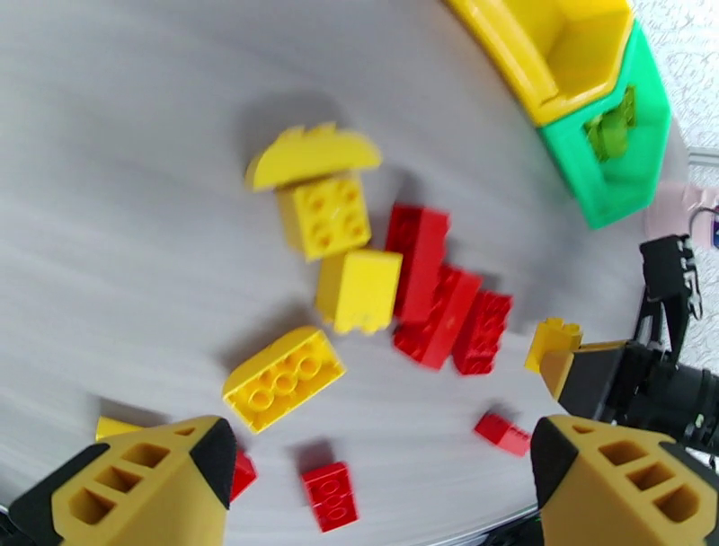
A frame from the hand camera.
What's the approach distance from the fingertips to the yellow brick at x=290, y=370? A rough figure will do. Roughly 9 cm.
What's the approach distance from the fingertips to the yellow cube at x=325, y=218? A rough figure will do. Roughly 10 cm.
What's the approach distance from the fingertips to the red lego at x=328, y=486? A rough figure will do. Roughly 7 cm.
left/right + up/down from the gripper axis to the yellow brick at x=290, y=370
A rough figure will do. Left 4 cm, down 5 cm.
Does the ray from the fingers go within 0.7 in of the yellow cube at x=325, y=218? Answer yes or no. No.
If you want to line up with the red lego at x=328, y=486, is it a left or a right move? Left.
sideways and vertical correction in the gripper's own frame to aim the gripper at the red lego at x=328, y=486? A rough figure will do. Left 3 cm, down 15 cm.
